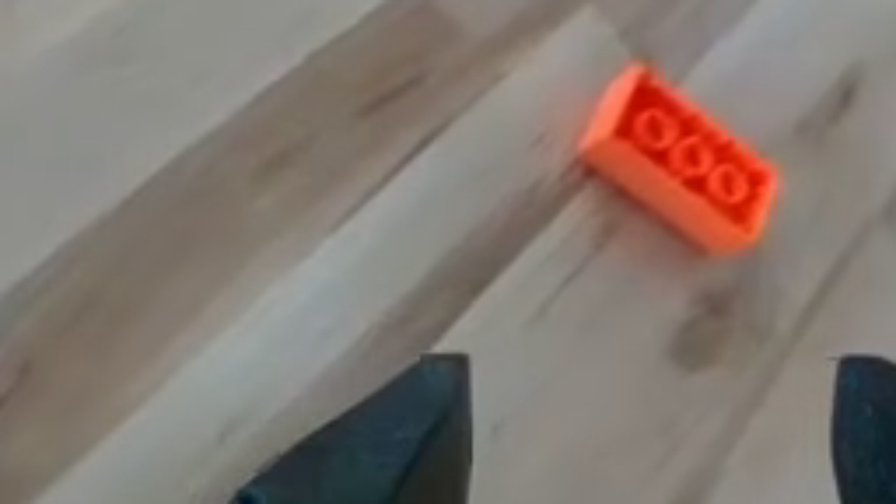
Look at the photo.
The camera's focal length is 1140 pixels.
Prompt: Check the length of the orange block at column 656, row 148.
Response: 7.0 centimeters

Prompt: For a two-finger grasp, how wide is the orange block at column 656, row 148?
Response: 3.7 centimeters

